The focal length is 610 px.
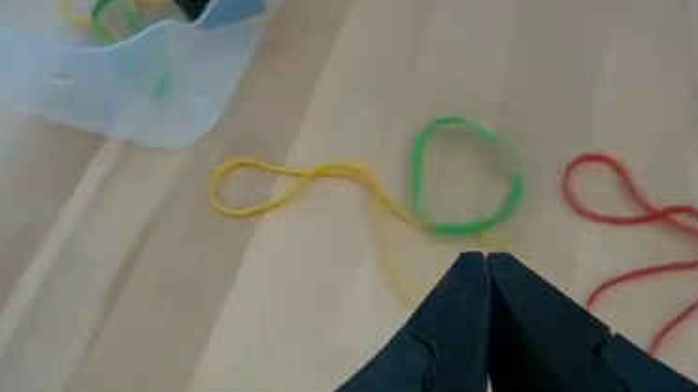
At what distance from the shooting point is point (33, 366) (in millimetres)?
265

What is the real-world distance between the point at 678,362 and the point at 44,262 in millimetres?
273

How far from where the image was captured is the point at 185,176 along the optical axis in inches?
11.85

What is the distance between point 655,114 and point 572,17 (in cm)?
7.3

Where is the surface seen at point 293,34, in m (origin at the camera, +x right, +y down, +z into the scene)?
(-0.030, -0.089, 0.337)

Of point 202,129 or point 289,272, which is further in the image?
point 202,129

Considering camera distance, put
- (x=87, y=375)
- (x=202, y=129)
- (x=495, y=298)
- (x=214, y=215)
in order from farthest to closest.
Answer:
(x=202, y=129)
(x=214, y=215)
(x=87, y=375)
(x=495, y=298)

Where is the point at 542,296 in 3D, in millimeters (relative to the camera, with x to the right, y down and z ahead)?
(27, 14, 84)

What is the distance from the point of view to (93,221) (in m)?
0.295

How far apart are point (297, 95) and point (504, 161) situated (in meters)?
0.111

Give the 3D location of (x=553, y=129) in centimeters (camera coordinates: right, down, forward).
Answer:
(9.9, -3.3, 28.7)

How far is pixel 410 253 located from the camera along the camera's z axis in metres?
0.267

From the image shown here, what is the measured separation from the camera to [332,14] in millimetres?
341

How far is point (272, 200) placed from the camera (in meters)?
0.288

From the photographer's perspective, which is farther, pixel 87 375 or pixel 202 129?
pixel 202 129

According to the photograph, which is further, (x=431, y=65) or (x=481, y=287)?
(x=431, y=65)

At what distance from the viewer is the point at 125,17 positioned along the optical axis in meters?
0.356

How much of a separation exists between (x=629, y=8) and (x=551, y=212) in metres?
0.137

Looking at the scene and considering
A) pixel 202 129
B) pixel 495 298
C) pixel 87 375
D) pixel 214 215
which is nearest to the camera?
pixel 495 298

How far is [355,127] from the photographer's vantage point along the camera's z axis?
0.302 m

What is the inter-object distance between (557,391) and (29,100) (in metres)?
0.310

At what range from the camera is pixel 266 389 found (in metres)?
0.247

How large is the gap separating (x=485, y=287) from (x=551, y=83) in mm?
239
